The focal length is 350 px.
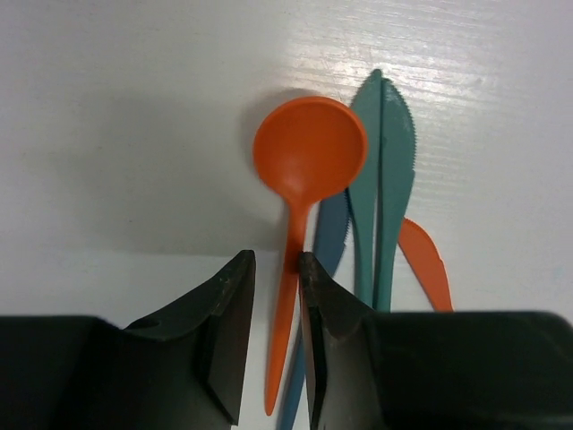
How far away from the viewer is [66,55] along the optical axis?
0.383ft

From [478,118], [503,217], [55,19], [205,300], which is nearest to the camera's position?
[205,300]

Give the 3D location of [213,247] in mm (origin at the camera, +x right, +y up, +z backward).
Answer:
(-33, -12, -152)

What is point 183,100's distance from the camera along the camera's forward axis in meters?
0.126

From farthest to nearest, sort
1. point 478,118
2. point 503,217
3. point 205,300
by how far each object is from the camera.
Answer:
point 503,217
point 478,118
point 205,300

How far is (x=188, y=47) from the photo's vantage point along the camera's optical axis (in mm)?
119

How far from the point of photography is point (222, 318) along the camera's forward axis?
80 mm

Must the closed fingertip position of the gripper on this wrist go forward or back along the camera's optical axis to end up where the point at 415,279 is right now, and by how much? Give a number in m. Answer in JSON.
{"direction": "forward", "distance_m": 0.020}

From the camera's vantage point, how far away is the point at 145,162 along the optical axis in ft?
0.440

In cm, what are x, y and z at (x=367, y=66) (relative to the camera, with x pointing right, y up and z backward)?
(2.8, 5.5, -12.6)

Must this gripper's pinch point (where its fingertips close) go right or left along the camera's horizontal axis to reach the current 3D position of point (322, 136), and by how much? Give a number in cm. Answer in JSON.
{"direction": "right", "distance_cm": 1.8}

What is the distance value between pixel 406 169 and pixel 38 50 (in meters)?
0.139

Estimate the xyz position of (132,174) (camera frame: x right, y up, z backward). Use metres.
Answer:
(-0.061, 0.018, -0.136)

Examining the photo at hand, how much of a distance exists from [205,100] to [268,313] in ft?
0.330

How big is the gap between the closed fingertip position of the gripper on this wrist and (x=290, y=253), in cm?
0.7

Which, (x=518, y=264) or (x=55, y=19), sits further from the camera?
(x=518, y=264)

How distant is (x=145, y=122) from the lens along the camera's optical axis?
128 mm

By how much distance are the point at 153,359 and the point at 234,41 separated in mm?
108

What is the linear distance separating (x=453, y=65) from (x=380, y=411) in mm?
131

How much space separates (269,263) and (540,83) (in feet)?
0.429

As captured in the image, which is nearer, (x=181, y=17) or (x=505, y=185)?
(x=181, y=17)

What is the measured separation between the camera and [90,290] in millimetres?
157

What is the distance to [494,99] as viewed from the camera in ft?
0.442

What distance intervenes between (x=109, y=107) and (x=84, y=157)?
0.072ft

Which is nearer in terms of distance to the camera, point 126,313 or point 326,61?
point 326,61

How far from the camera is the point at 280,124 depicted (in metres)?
0.122

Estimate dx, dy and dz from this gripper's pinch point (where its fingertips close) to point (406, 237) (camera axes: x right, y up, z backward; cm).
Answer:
(5.9, 0.8, -0.8)
